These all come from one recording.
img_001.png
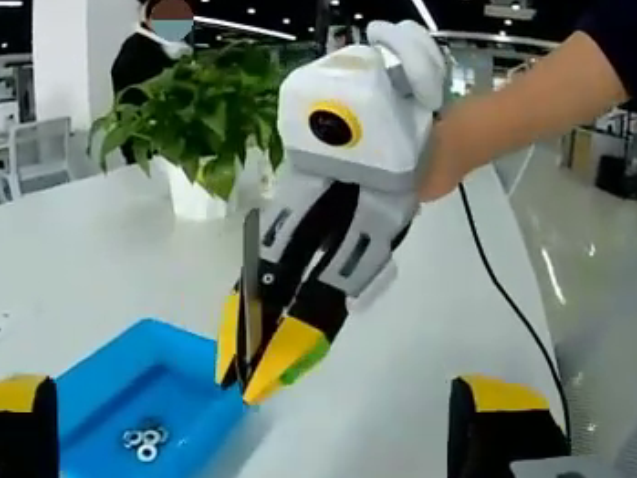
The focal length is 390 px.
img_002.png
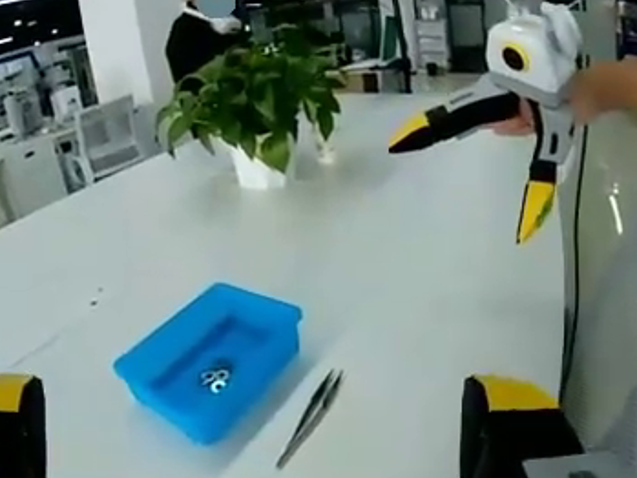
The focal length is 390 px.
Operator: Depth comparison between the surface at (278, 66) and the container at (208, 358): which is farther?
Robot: the surface at (278, 66)
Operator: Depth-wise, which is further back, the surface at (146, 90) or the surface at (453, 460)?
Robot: the surface at (146, 90)
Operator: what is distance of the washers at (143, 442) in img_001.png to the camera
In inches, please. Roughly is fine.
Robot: 10 inches
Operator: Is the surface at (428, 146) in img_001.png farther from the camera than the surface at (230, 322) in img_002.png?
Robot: nope
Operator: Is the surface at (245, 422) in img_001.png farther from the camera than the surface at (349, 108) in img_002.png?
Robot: nope
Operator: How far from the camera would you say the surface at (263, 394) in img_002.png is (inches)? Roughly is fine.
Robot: 14 inches
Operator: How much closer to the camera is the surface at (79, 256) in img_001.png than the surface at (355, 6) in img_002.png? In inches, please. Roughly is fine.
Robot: 165 inches
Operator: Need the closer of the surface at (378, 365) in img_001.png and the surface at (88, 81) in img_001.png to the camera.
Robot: the surface at (378, 365) in img_001.png
